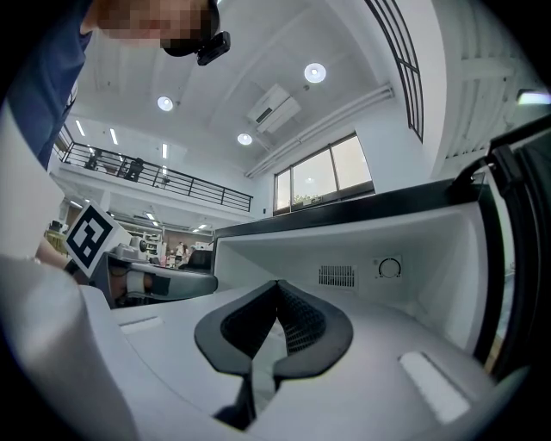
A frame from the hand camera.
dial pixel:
(391, 267)
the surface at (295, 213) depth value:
0.14 m.
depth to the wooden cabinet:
No wooden cabinet visible.
